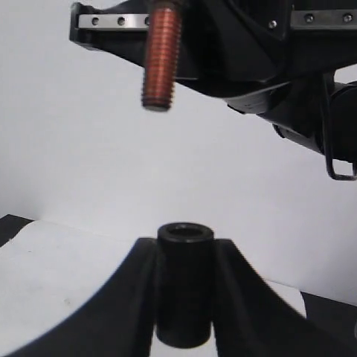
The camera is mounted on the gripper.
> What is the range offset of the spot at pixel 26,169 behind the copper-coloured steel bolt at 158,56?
Around 66 cm
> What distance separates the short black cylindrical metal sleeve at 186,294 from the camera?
Around 10 cm
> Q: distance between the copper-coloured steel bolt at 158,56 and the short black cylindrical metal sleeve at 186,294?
Around 7 cm
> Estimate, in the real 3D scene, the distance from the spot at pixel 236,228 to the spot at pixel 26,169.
Around 45 cm
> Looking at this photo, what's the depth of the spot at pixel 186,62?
Around 17 cm
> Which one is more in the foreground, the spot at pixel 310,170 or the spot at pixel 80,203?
The spot at pixel 310,170
